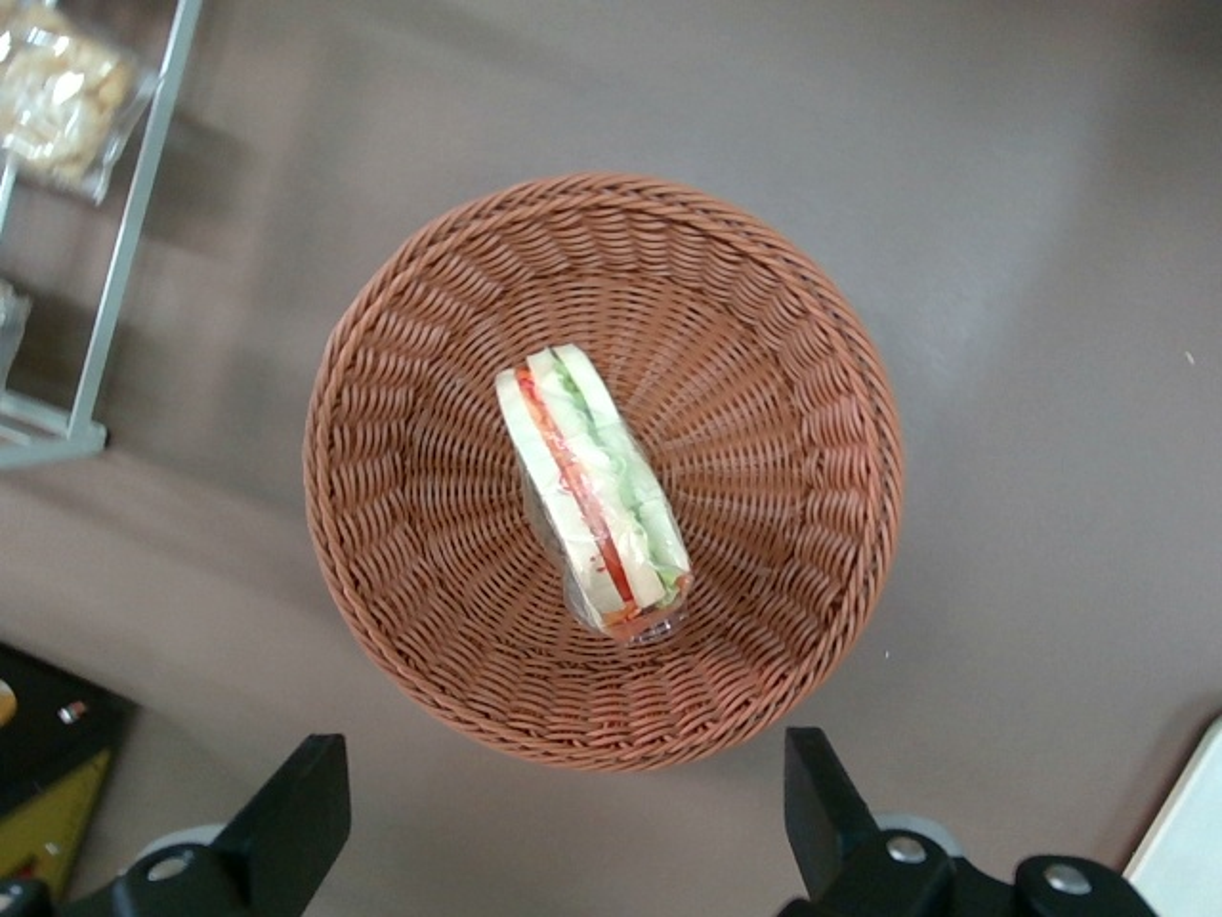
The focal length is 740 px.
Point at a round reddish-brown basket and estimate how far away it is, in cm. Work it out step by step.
Position in the image: (739, 367)
Edge pixels: (306, 471), (900, 471)
Apparent size = 900 - 306 = 594 px
True size ≈ 29.1 cm
Depth = focal length × true size / apparent size = 740 × 29.1 / 594 = 36.3 cm
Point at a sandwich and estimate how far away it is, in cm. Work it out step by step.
Position in the image: (613, 526)
Edge pixels: (543, 511), (649, 469)
Apparent size = √((649 - 543)² + (511 - 469)²) = 114 px
True size ≈ 5.0 cm
Depth = focal length × true size / apparent size = 740 × 5.0 / 114 = 32.5 cm
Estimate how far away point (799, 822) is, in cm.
13.5
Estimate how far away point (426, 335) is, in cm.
38.9
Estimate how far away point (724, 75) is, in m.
0.385
